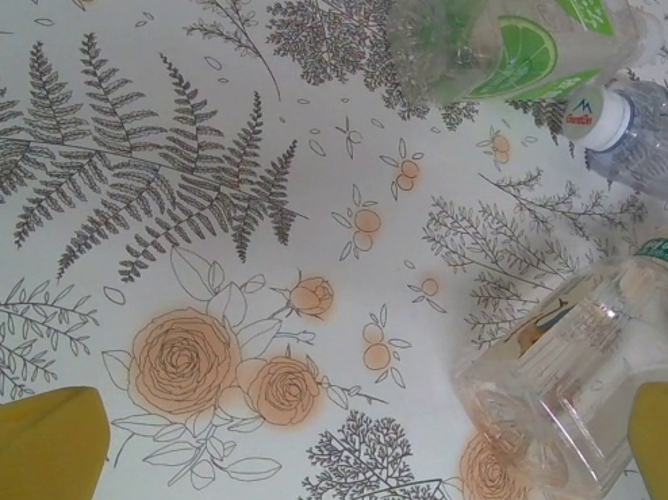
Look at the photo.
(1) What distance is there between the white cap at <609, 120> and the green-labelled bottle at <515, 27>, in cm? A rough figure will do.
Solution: They're about 8 centimeters apart.
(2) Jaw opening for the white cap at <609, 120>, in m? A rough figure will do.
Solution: Looks like 0.03 meters.
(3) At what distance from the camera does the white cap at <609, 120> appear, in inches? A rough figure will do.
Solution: Close to 11 inches.
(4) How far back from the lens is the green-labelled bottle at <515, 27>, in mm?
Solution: Depth: 233 millimeters.
